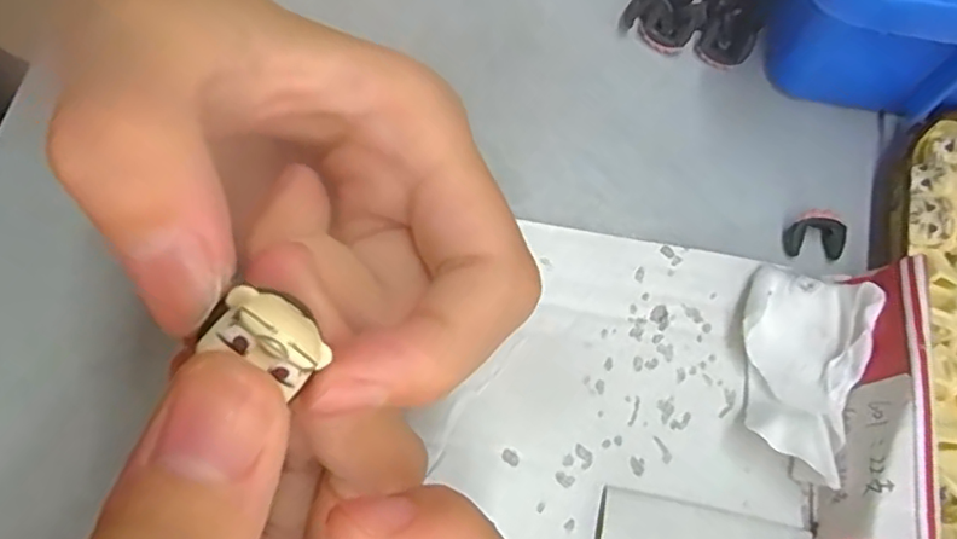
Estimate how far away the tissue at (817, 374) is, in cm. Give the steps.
Endpoints: (849, 283), (801, 480)
Physical span ≈ 5.3 cm
Span in pixels = √((849 − 801)² + (480 − 283)²) = 203 px
Focal length ≈ 700 px
Depth = focal length × physical span / span in pixels = 700 × 5.3 / 203 = 18.3 cm
